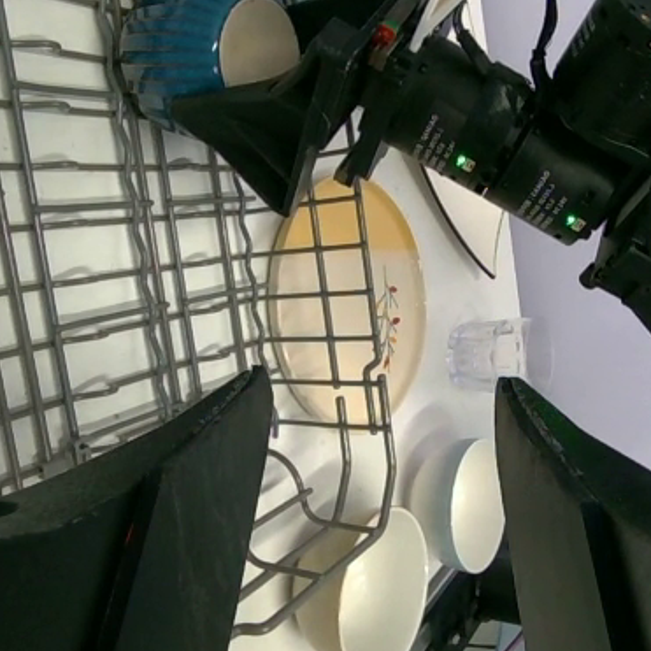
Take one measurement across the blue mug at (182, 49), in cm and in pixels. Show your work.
True span ~ 9.0 cm
Edges: (126, 78), (279, 1)
Apparent span = sqrt((279 - 126)**2 + (78 - 1)**2) = 171 px
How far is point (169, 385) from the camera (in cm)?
40.2
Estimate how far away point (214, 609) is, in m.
0.111
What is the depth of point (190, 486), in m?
0.098
